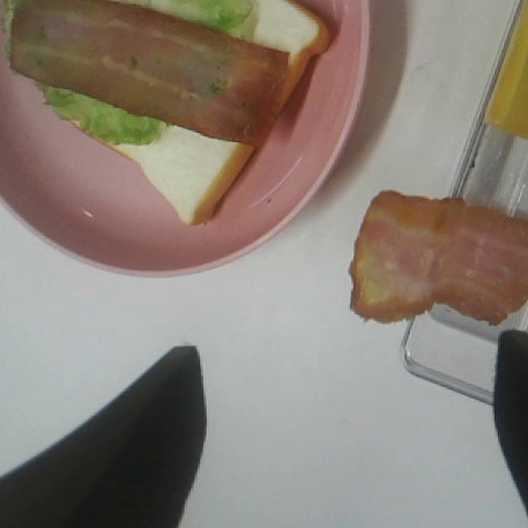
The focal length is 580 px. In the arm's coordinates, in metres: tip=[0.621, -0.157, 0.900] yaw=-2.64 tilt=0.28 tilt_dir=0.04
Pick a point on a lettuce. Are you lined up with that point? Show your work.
Lettuce: at (216, 1)
Where the gripper would land: (385, 278)
Offset right in the picture ≈ -0.085 m
Offset up in the picture ≈ 0.092 m
Picture right, in the arm's axes = (cos(yaw), sin(yaw)) = (cos(-2.64), sin(-2.64)) = (-0.877, -0.481)
Picture up, in the arm's axes = (-sin(yaw), cos(yaw)) = (0.481, -0.877)
Move = offset right × picture right + offset up × picture up = -0.085 × (-0.877, -0.481) + 0.092 × (0.481, -0.877) = (0.119, -0.040) m
Goal = tip + move = (0.621, -0.157) + (0.119, -0.040) = (0.740, -0.197) m
Length of the move = √(0.119² + (-0.040)²) = 0.126 m
Lined up (within 0.02 m)? 0.126 ≥ 0.02, so no
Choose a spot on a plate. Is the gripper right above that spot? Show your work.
Plate: at (69, 187)
Where the gripper would land: (385, 278)
Offset right in the picture ≈ -0.172 m
Offset up in the picture ≈ 0.007 m
Picture right, in the arm's axes = (cos(yaw), sin(yaw)) = (cos(-2.64), sin(-2.64)) = (-0.877, -0.481)
Picture up, in the arm's axes = (-sin(yaw), cos(yaw)) = (0.481, -0.877)
Move = offset right × picture right + offset up × picture up = -0.172 × (-0.877, -0.481) + 0.007 × (0.481, -0.877) = (0.154, 0.077) m
Goal = tip + move = (0.621, -0.157) + (0.154, 0.077) = (0.775, -0.080) m
Length of the move = √(0.154² + 0.077²) = 0.172 m
Lined up (within 0.02 m)? 0.172 ≥ 0.02, so no
